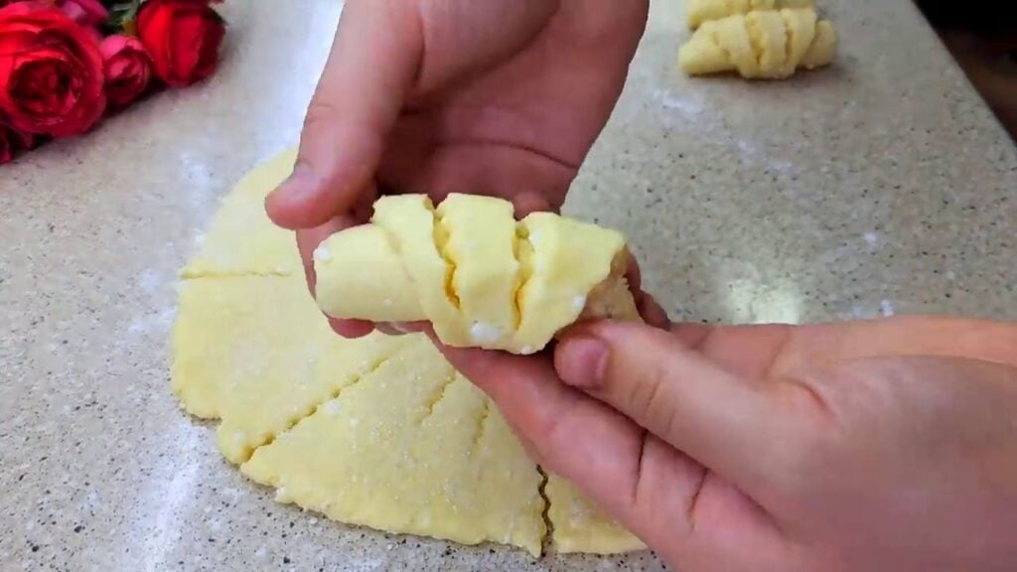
how long the croissant dough roll at (473, 271) is?
(1) 9.4 centimetres
(2) 21.3 centimetres
(3) 14.2 centimetres
(4) 32.1 centimetres
-> (1)
The pink rose at (125, 69) or the croissant dough roll at (473, 271): which one is nearer the camera?
(1) the pink rose
(2) the croissant dough roll
-> (2)
